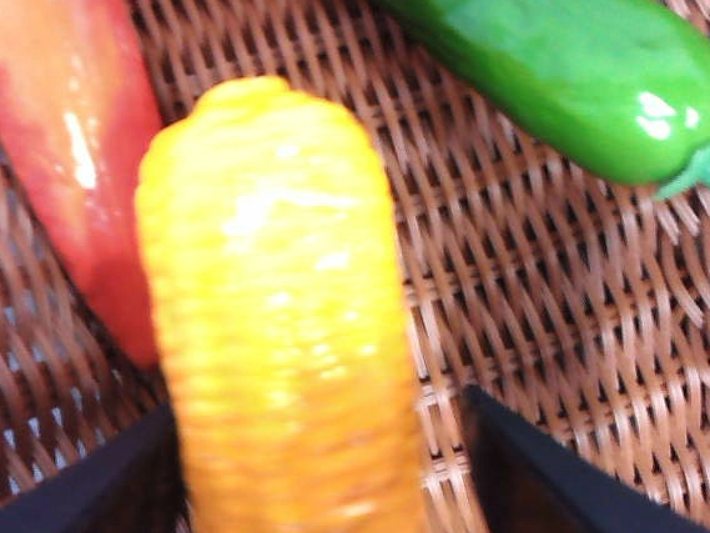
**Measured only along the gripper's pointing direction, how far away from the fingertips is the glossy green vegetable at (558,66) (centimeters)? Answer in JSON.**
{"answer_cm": 1.1}

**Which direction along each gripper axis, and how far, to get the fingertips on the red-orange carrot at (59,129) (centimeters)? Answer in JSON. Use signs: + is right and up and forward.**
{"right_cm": -5.4, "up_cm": 5.7, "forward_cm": 0.9}

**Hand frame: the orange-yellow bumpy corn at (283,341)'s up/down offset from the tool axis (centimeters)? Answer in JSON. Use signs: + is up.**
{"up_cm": 2.7}

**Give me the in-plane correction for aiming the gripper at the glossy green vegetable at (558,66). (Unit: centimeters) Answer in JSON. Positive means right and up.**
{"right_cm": 4.3, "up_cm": 6.9}

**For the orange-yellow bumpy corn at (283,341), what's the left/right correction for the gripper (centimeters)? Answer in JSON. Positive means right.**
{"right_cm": -0.9}

